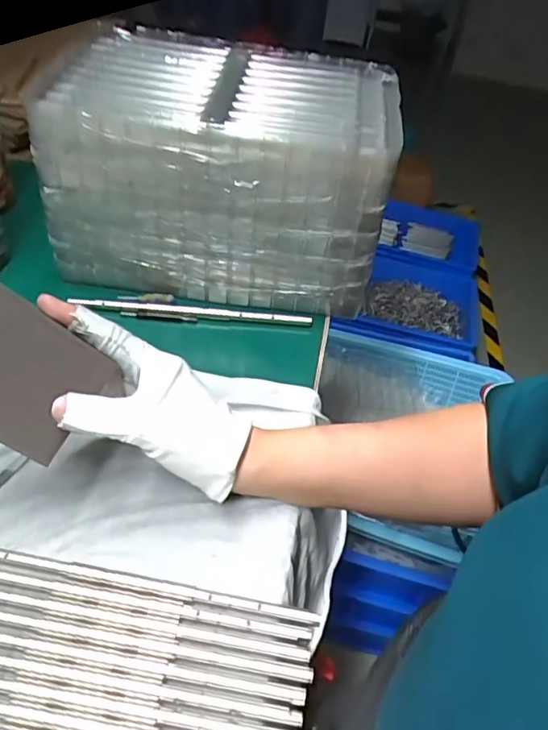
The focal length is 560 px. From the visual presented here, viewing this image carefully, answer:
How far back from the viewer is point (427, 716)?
210 mm

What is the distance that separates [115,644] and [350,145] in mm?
359

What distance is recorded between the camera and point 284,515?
1.197ft

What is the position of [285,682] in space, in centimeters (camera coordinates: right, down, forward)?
(0.6, 16.5, 29.2)

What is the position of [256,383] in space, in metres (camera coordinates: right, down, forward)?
(-0.013, 0.015, 0.432)

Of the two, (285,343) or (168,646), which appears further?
(285,343)

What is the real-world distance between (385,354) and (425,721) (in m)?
0.701

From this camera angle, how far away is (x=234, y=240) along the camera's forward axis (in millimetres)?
459

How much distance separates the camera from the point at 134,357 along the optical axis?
0.320 m

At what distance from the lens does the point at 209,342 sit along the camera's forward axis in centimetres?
50.9

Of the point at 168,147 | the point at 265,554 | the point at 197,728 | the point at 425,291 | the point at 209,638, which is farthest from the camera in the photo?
the point at 425,291

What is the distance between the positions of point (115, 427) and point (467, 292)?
1420mm

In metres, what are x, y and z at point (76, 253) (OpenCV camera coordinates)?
(-0.169, -0.095, 0.478)

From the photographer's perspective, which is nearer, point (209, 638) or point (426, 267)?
point (209, 638)

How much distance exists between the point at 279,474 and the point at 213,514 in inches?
2.06

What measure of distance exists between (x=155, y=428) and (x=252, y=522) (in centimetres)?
9.5

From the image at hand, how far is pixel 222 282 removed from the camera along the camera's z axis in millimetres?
489

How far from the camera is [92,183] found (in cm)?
43.1

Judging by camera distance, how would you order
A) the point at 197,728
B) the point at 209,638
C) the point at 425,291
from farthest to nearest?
the point at 425,291 → the point at 209,638 → the point at 197,728

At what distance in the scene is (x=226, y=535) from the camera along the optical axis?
35.1 cm

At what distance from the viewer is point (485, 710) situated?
189 millimetres

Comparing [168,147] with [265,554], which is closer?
[265,554]

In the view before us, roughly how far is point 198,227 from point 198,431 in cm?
19.3
